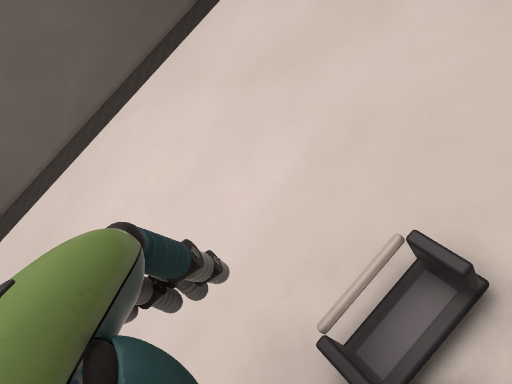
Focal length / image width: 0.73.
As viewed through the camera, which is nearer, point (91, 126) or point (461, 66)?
point (461, 66)

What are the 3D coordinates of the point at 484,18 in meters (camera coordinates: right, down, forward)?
(0.242, -0.184, 0.402)

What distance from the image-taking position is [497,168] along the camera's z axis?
31.6 cm

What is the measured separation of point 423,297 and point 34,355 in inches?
10.45

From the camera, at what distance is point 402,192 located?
1.152 ft

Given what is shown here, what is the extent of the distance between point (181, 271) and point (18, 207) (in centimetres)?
292.2

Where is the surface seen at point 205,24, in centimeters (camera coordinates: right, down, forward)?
(-10.2, -33.7, 76.3)

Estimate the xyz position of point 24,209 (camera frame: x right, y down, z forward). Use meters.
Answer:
(-1.552, 0.117, 2.541)

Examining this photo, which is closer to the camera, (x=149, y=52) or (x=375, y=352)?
(x=375, y=352)

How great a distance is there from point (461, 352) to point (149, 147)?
52.5 centimetres

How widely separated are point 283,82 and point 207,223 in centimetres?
22.5

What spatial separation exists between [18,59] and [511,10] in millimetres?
2689

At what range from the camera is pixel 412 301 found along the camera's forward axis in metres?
0.280

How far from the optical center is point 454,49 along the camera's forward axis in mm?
402

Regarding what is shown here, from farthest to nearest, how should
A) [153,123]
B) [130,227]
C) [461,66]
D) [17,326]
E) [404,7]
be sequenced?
[153,123]
[404,7]
[461,66]
[130,227]
[17,326]

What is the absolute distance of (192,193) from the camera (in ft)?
1.684

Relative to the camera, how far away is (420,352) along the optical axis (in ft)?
0.858

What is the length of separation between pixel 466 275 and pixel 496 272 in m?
0.066

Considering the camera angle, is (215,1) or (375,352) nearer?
(375,352)

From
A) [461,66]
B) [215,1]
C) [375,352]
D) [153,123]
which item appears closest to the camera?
[375,352]

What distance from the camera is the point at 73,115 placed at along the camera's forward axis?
8.740 ft

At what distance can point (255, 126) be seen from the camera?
20.25 inches

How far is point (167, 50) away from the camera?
8.581 feet
